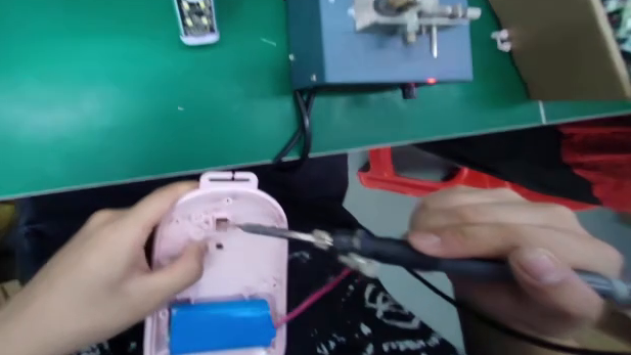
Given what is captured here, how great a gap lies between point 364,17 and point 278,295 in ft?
0.87

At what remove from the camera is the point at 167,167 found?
0.829 feet

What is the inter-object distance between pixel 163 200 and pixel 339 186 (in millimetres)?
302

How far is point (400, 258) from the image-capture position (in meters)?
0.21

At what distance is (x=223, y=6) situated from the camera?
216 millimetres

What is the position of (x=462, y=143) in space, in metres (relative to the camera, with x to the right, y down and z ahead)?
(0.288, -0.102, 0.754)

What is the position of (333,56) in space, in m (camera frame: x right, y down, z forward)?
(0.014, -0.104, 0.205)

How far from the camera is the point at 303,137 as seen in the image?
0.28 m

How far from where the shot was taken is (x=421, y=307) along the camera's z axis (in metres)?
0.35

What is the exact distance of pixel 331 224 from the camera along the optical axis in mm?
511

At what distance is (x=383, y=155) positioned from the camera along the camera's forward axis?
109.2cm

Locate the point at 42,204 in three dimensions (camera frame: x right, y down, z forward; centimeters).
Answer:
(-32.0, 5.2, 34.0)

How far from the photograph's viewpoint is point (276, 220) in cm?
25.4

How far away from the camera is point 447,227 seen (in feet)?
0.68
